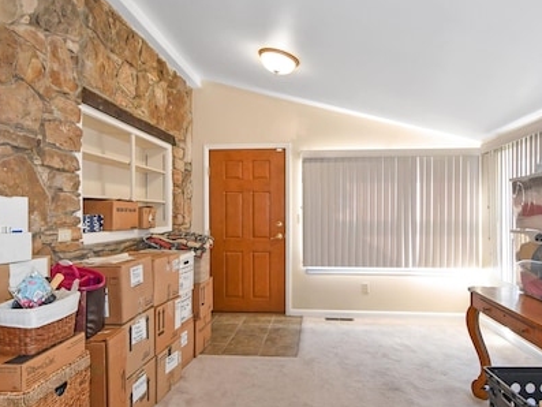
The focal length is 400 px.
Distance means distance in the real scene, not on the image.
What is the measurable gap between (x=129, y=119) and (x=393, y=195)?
120 inches

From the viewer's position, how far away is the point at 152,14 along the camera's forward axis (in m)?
3.26

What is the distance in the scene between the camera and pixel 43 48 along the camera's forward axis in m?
2.27

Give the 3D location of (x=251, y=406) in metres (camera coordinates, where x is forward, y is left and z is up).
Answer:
(2.52, 0.13, -1.33)

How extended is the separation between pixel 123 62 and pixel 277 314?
326 centimetres

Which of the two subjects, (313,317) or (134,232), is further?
(313,317)

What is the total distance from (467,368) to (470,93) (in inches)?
88.7

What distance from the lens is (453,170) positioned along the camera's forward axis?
4654 millimetres

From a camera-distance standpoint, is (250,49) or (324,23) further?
(250,49)

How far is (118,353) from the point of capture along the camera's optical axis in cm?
206

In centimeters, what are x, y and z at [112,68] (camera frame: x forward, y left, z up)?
(302, 121, 102)

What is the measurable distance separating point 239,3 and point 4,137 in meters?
1.72

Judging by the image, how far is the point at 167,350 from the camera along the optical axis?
2786mm

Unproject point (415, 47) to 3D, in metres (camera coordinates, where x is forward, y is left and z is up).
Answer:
(2.80, -0.98, 1.06)

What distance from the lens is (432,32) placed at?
2.55 meters

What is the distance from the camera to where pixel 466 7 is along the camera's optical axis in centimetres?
222

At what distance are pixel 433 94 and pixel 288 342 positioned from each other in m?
2.65

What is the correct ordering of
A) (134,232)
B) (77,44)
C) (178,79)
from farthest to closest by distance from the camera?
(178,79), (134,232), (77,44)

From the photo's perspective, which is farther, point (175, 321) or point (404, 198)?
point (404, 198)

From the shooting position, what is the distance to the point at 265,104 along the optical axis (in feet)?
16.3

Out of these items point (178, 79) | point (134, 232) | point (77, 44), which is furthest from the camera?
point (178, 79)

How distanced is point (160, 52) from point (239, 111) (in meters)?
1.32

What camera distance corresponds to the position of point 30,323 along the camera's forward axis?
1.36 metres
